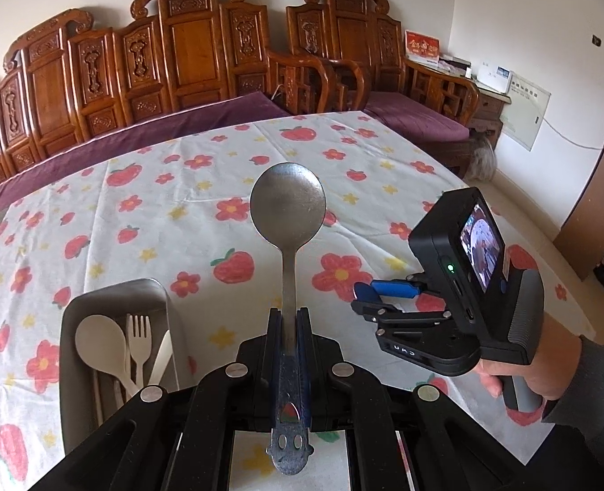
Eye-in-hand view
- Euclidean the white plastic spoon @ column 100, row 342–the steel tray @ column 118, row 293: 5.4 centimetres.
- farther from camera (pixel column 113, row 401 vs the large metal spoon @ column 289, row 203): Pixel column 113, row 401.
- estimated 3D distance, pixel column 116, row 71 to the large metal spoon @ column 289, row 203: 123.9 centimetres.
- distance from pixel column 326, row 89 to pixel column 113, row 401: 84.4 centimetres.
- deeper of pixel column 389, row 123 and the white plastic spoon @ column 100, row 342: Pixel column 389, row 123.
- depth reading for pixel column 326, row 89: 71.3 centimetres.
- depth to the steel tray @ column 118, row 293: 22.5 centimetres.
